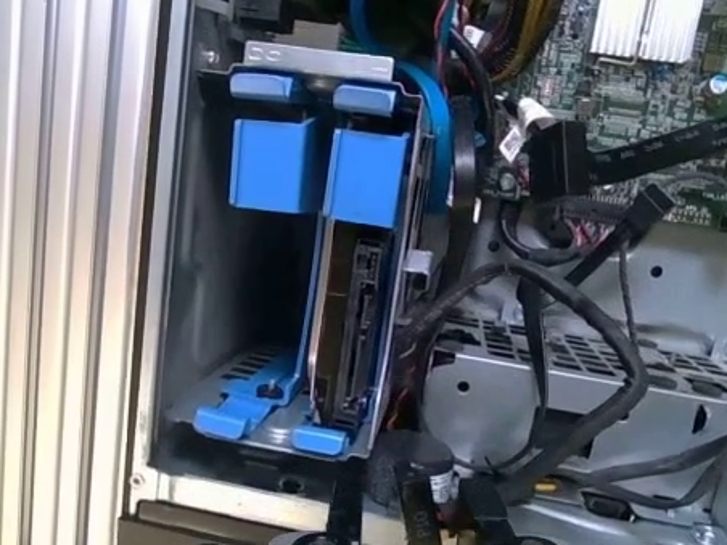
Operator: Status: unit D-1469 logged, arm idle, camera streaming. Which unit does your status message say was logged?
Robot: The status message says unit D-1469 was logged.
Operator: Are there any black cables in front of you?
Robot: Yes, there are several black cables on the right side.
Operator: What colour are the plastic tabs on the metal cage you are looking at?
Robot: Blue
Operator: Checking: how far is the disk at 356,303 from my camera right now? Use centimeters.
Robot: about 19.6 cm
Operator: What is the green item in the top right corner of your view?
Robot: It is a green circuit board.
